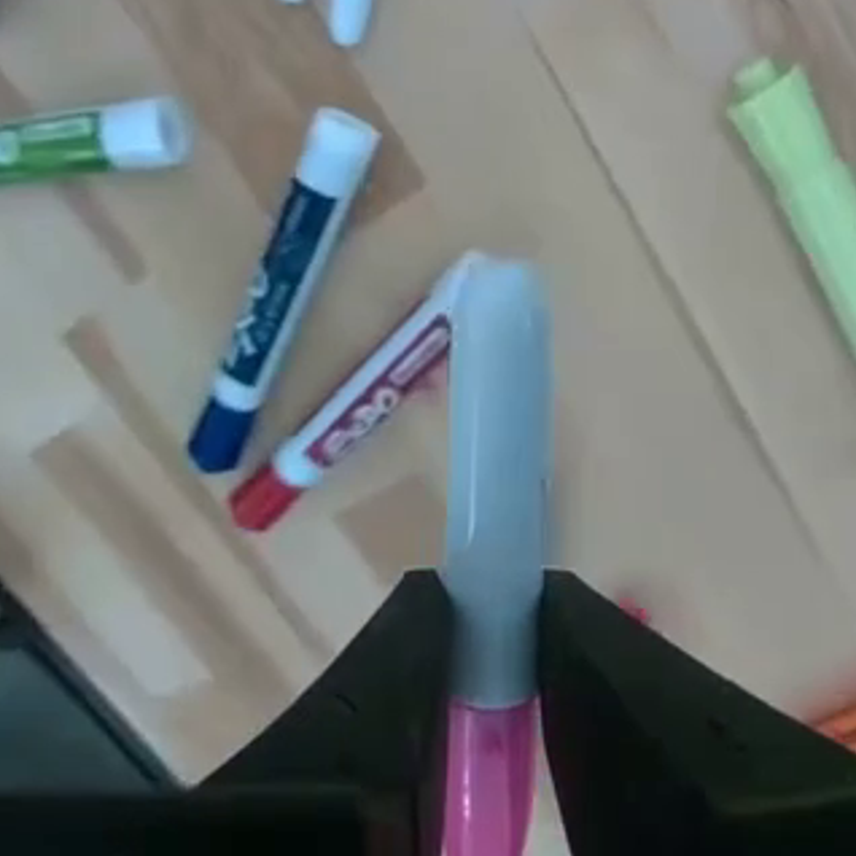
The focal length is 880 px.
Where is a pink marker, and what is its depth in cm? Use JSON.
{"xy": [502, 380], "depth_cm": 9.1}
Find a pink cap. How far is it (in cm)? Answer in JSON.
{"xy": [491, 746], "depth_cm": 10.3}
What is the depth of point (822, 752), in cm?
6.3
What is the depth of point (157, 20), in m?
0.240
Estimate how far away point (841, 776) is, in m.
0.059
